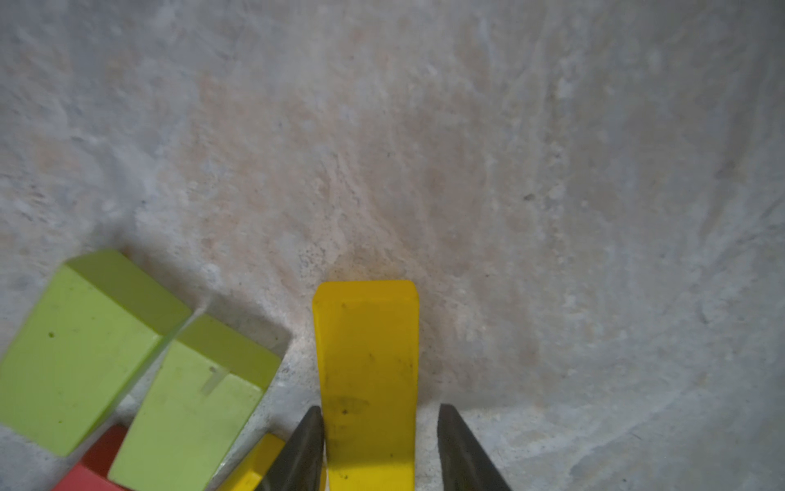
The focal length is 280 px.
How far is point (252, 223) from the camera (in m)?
0.084
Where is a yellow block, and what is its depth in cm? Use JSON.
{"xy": [367, 361], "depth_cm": 7.8}
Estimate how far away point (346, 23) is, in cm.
7.1
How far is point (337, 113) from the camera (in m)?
0.077
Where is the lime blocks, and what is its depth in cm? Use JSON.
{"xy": [85, 352], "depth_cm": 7.8}
